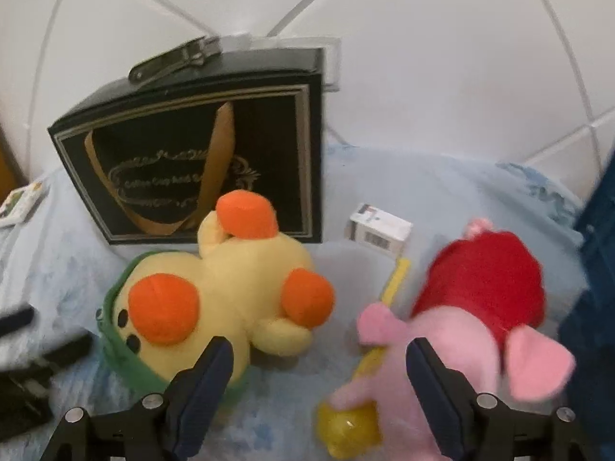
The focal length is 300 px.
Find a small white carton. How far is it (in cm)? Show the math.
Pixel: (381, 228)
Edges: (349, 217), (406, 242)
Size in pixels = √((406 - 349)² + (242 - 217)²) = 62 px
Physical size ≈ 6.2 cm
Depth = focal length · physical size / size in pixels = 300 · 6.2 / 62 = 30.0 cm
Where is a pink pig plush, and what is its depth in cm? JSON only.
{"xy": [475, 314], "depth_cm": 16.2}
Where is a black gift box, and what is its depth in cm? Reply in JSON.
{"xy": [211, 151], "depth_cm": 20.3}
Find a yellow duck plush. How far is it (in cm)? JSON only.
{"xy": [230, 295], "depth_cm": 17.8}
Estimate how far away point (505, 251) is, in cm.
18.9
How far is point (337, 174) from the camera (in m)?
0.391
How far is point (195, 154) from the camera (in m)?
0.221
